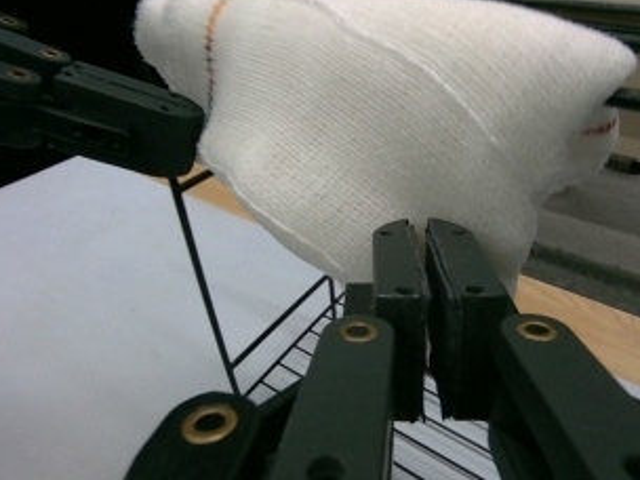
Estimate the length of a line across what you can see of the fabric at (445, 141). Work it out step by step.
Physical size ≈ 12.0 cm
Edges: (207, 122), (606, 155)
Size in pixels = √((606 − 207)² + (155 − 122)²) = 400 px
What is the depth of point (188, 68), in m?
0.15
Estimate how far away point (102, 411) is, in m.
0.32
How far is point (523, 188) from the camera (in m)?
0.12
